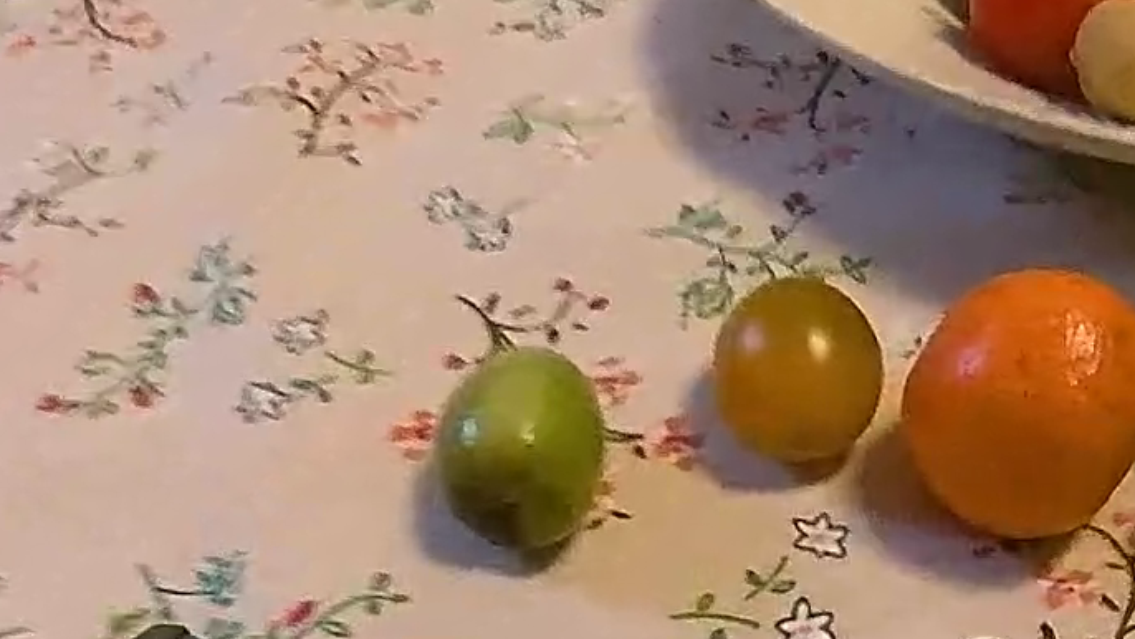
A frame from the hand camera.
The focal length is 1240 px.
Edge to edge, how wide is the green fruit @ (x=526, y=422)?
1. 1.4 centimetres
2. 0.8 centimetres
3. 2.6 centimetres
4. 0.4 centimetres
3.
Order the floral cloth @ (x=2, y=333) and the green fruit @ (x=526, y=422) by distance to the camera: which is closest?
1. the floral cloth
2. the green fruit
2.
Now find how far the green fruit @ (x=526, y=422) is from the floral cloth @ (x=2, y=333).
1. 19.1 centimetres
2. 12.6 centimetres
2.
